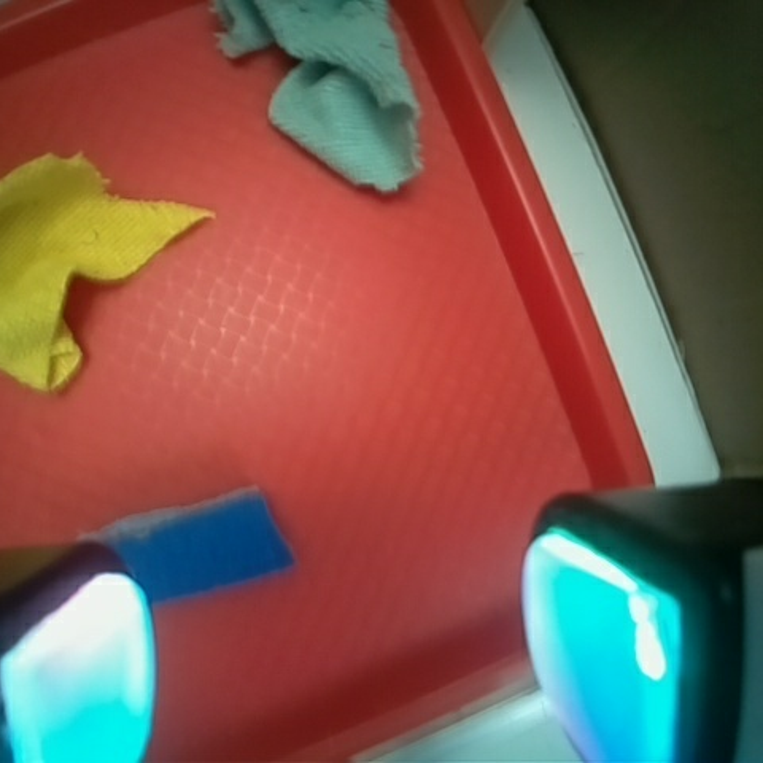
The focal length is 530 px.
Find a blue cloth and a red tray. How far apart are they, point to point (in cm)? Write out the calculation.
Blue cloth: pixel (215, 544), depth: about 17.6 cm
Red tray: pixel (331, 350), depth: about 19.7 cm
Difference across the image: about 7.7 cm
Depth difference = 19.7 - 17.6 = 2.1 cm
Straight-line distance = sqrt(difference across the image^2 + depth difference^2) = sqrt(7.7^2 + 2.1^2) = 8.0 cm
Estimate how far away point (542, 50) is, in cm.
21.2
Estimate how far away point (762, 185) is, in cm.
15.9
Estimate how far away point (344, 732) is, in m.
0.19
